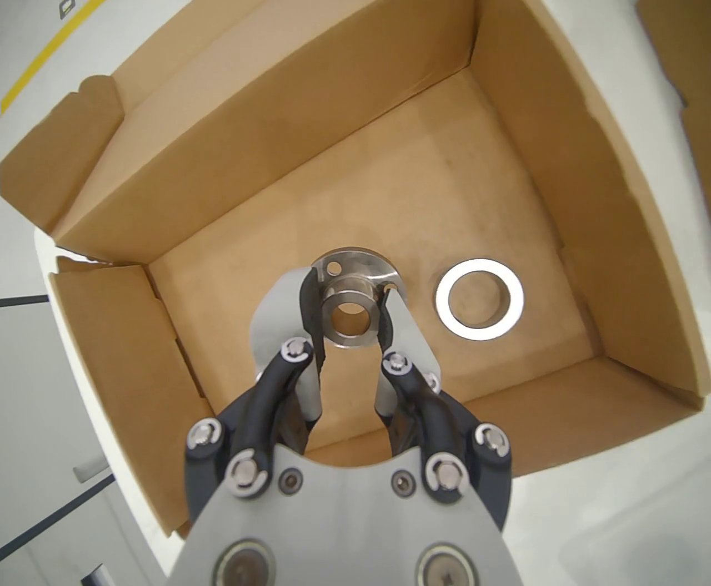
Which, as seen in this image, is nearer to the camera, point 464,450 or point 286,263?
point 464,450

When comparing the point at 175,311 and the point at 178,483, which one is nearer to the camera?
the point at 178,483

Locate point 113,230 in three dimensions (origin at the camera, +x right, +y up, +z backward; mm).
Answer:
(-170, 49, -185)

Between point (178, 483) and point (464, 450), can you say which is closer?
point (464, 450)

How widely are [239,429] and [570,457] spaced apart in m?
0.140

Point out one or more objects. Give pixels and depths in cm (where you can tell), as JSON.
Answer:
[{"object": "flanged bushing", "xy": [356, 266], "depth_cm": 12.7}, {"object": "ring", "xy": [445, 303]}, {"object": "cardboard box", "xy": [389, 139], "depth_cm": 17.5}]

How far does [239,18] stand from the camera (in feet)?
0.810

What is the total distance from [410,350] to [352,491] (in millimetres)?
51

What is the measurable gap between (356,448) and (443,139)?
21.8cm

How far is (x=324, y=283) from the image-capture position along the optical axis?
0.129 m

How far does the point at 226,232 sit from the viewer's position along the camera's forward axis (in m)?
0.211

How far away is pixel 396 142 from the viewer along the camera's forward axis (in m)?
0.174

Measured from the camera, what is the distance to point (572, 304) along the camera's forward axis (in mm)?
157

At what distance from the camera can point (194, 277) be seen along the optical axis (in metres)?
0.222

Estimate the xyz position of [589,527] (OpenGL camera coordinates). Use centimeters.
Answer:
(17.6, -16.8, -16.9)

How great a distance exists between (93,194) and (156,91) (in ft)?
0.630

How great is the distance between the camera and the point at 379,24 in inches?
4.81

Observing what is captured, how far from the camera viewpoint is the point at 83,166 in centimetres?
20.9
